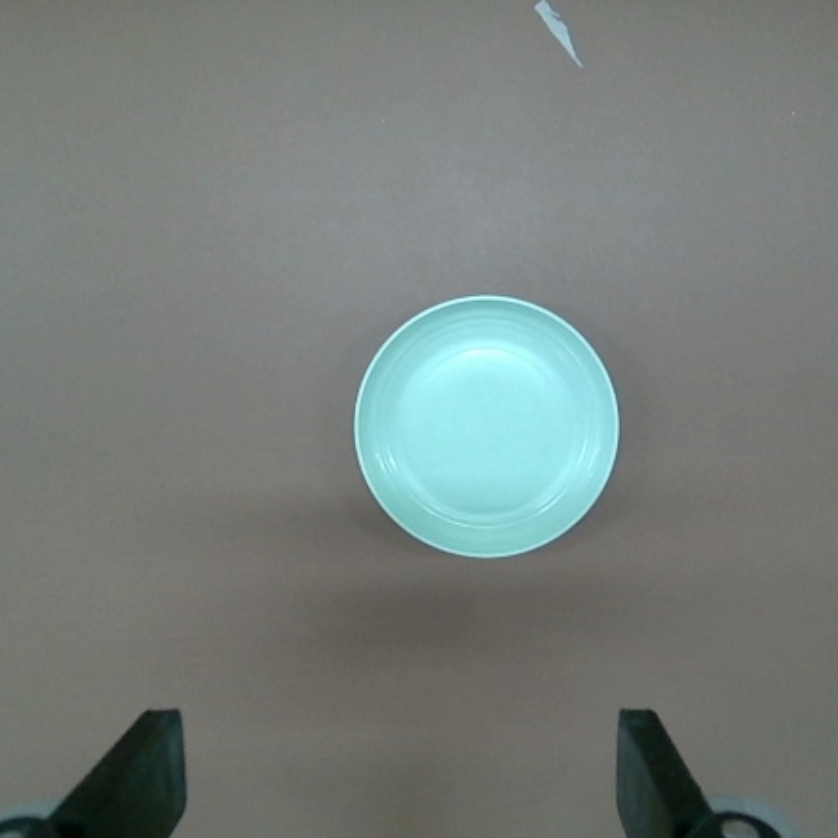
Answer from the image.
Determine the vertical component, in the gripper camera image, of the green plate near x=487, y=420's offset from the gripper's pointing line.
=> 4.7 cm up
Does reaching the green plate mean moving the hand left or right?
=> right
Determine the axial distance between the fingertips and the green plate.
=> 41.2 cm
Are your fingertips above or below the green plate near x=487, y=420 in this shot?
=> below
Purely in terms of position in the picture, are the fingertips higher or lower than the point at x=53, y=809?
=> higher
